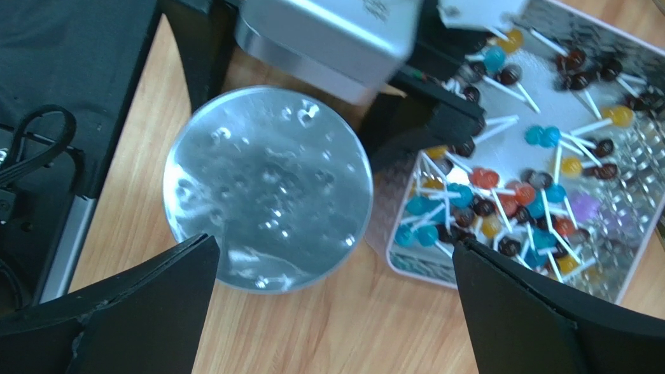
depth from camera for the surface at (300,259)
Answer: That's 17.0 cm.
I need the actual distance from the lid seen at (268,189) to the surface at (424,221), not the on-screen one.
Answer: The distance is about 14.2 cm.
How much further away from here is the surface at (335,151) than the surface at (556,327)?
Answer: The gap is 9.4 cm.
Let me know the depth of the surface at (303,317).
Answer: 28.6 cm.
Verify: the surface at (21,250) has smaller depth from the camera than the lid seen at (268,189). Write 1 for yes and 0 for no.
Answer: 0
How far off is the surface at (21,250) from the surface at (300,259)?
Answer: Somewhere around 17.9 cm.
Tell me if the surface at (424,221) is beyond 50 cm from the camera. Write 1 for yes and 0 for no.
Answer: 0
